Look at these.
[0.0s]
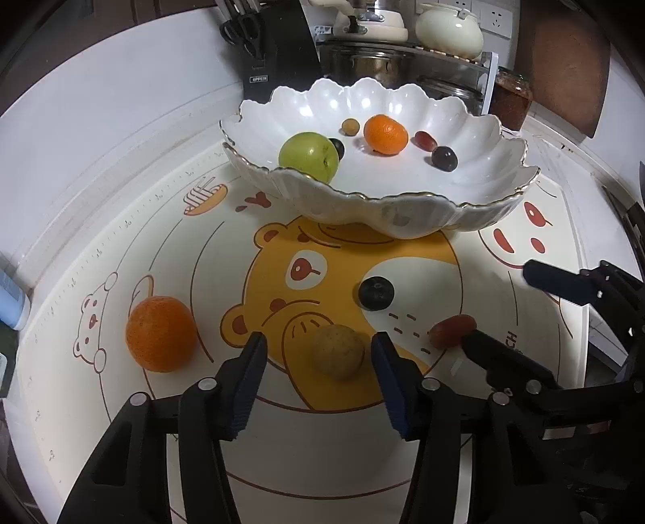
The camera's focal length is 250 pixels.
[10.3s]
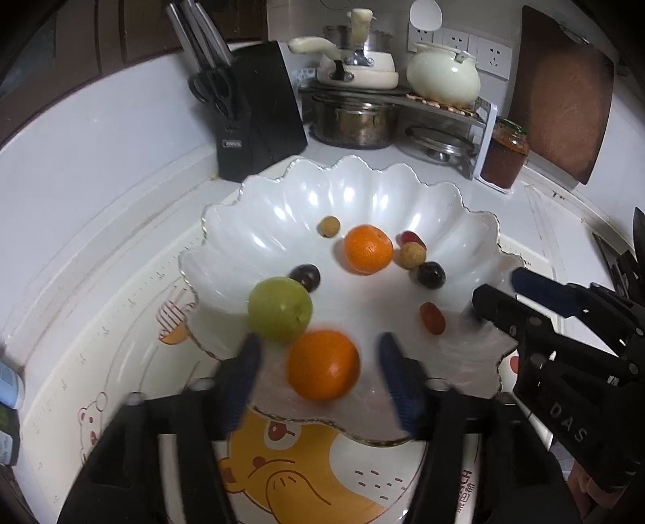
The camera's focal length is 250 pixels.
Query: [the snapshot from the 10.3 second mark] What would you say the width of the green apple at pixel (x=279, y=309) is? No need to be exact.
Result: about 0.05 metres
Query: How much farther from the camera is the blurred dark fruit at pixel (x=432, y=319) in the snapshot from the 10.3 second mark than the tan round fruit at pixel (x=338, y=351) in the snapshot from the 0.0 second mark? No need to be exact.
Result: 0.07 metres
